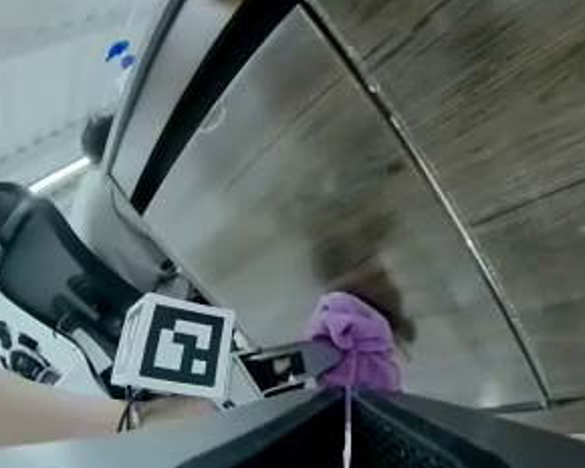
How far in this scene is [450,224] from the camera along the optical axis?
20.2 cm

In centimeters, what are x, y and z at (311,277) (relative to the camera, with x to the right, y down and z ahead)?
(1.9, 4.5, 31.3)

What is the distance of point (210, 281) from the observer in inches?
16.94

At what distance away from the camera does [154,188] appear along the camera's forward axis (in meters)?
0.383

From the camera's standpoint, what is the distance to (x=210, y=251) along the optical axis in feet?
1.267

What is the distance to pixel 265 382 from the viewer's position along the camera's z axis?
228 mm

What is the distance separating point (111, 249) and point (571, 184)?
1.149 metres

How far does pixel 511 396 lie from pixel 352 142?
1.061 ft

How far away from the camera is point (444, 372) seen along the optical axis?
11.53 inches

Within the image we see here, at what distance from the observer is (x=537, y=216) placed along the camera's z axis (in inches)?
6.40

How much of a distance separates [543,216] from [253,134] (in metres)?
0.231

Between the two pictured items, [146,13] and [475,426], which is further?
[146,13]

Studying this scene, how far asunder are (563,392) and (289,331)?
1.108 ft

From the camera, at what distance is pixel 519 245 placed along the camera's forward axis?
17.9cm

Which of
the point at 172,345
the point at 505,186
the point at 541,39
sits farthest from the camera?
the point at 172,345

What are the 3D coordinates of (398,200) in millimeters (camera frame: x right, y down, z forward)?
(78, -25, 215)

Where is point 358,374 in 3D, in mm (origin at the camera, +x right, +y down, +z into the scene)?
(62, 139, 280)

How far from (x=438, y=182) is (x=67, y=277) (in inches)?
42.83

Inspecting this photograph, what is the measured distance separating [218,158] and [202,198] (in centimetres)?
6.5

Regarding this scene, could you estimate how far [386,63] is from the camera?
16.8cm

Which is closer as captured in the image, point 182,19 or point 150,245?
point 182,19

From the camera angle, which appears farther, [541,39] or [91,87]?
[91,87]

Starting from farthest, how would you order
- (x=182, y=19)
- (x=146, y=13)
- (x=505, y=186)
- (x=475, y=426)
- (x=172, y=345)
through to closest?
1. (x=146, y=13)
2. (x=182, y=19)
3. (x=172, y=345)
4. (x=505, y=186)
5. (x=475, y=426)
